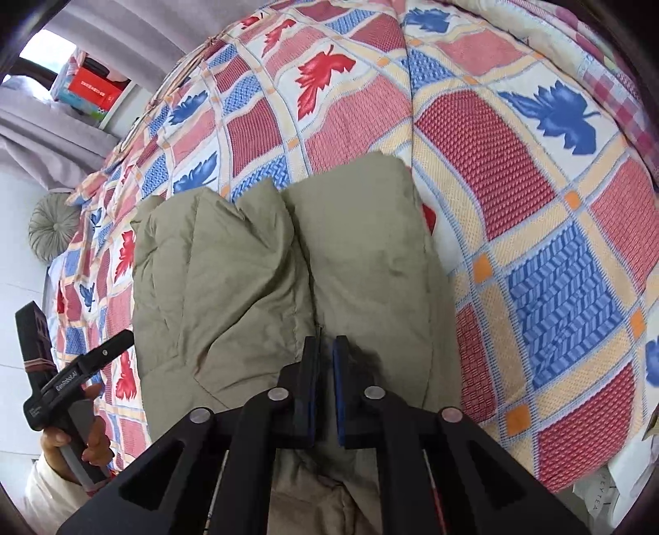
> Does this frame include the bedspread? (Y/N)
Y
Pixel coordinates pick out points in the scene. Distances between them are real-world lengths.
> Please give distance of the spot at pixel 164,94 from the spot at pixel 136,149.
Just about 21.9 cm.
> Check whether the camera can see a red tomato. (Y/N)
N
